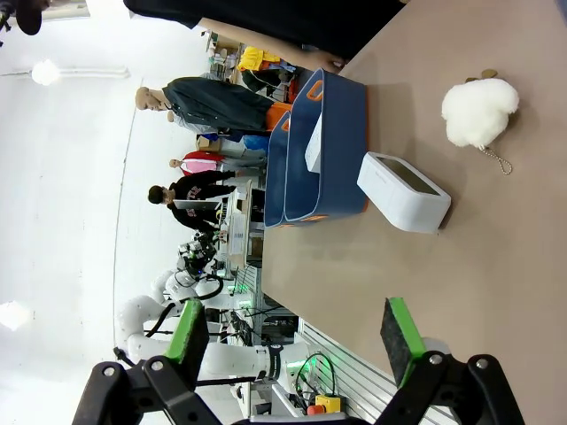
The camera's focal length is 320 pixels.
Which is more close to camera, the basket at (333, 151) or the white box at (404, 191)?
white box
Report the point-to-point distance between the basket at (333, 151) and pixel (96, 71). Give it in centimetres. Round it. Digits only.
484
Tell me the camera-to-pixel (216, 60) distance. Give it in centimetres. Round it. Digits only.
384
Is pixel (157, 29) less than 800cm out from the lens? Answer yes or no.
yes
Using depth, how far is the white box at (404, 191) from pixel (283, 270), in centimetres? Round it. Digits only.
71
